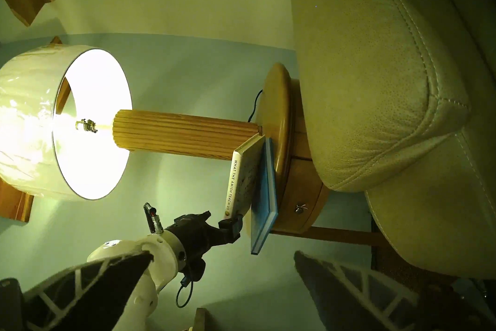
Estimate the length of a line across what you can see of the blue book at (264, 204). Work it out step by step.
Physical span ~ 22.1 cm
Edges: (264, 243), (266, 138)
Span in pixels = sqrt((266 - 264)**2 + (243 - 138)**2) = 105 px
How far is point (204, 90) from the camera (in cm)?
112.7
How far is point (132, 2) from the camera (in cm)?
100.3
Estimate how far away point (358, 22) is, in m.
0.16
